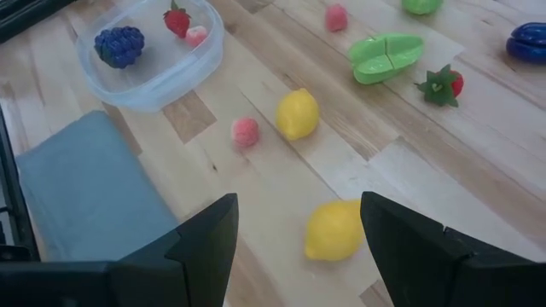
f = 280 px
**Question:** Where along the depth axis is the yellow lemon, counting from the camera?
**Answer:** 26.1 cm

**Question:** tool tip to the green star-shaped cap, in tool frame
**Answer:** right 14.6 cm / up 2.6 cm / forward 16.8 cm

**Question:** In this wrist-cam shot, is the small red strawberry on the left or the right side of the fingers?
**Answer:** left

**Question:** How much more forward travel do the fingers need to be level with the tupperware?
**Answer:** 23.8 cm

**Question:** Tell me which way, left or right, the TCP should go for the tupperware.
**Answer:** left

**Question:** How far is the small red strawberry from where the picture was taken?
**Answer:** 36.4 cm

